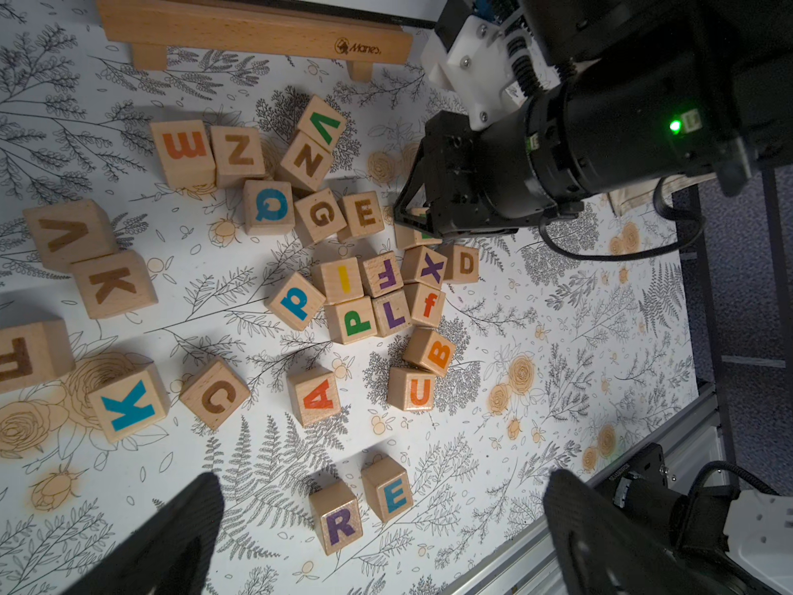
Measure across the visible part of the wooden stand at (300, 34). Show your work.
Physical size ~ 18.8 cm
Opposite edges: (105, 34), (410, 34)
Size in the image = 410 - 105 = 305 px
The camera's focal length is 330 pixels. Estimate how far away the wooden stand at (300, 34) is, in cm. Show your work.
Distance = focal length * physical size / size in the image = 330 * 18.8 / 305 = 20.3 cm
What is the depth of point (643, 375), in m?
0.485
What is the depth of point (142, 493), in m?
0.213
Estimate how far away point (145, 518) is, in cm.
21.3
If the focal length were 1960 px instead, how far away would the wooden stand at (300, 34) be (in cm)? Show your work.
Distance = focal length * physical size / size in the image = 1960 * 18.8 / 305 = 120.8 cm
